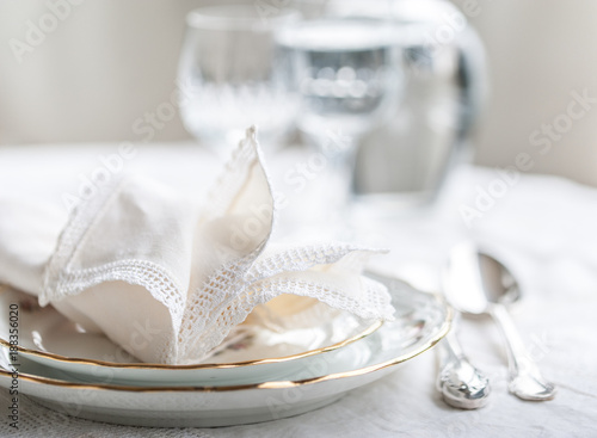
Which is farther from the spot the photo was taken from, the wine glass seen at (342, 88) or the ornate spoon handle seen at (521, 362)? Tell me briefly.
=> The wine glass is further.
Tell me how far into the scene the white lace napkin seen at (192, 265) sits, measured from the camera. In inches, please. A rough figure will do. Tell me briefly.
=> That's 22 inches.
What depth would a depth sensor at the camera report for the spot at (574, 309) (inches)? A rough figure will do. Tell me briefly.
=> Around 28 inches.
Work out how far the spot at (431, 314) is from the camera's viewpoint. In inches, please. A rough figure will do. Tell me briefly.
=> About 24 inches from the camera.
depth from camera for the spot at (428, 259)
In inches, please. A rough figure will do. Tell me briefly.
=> 32 inches, roughly.
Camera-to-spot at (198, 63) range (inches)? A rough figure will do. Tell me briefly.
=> Close to 36 inches.
